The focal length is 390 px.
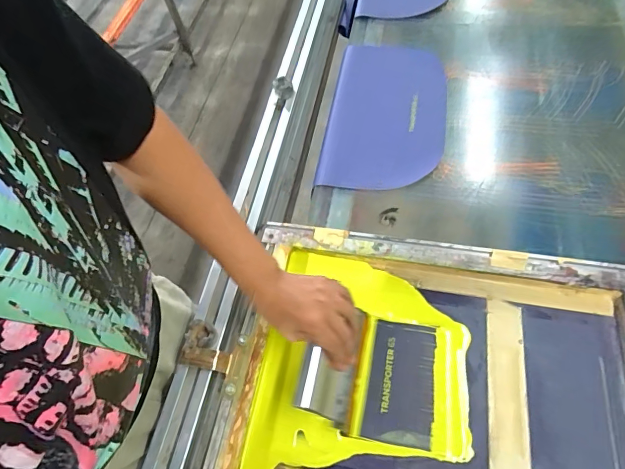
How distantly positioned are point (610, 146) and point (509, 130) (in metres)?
0.170

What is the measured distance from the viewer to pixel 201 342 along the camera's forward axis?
21.33 inches

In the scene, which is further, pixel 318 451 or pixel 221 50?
pixel 221 50

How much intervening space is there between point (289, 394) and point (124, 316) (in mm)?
254

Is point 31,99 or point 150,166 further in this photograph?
point 150,166

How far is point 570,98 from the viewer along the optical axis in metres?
0.725

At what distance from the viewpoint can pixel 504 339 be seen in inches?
21.17

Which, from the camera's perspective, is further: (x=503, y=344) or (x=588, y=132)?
(x=588, y=132)

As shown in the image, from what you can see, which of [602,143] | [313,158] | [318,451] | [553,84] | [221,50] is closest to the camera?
[318,451]

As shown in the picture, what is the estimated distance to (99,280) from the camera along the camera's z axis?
331 mm

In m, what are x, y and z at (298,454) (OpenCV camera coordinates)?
(-0.018, 0.278, 0.495)

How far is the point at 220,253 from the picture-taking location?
454 mm

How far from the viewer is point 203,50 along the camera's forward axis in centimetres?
252.5

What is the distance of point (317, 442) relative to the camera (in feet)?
1.644

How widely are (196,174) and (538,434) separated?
0.520 meters

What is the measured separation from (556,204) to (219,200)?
1.772ft

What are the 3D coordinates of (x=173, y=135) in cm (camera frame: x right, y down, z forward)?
(-14.5, -10.3, 41.2)

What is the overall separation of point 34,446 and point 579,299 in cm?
63.6

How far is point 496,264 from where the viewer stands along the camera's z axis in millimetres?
568

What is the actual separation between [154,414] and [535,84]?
891 mm

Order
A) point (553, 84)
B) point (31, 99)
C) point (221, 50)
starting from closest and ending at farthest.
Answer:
point (31, 99) < point (553, 84) < point (221, 50)

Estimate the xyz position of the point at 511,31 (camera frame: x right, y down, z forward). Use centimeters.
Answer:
(46.0, -46.9, 89.5)

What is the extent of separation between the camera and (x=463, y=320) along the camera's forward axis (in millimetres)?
558
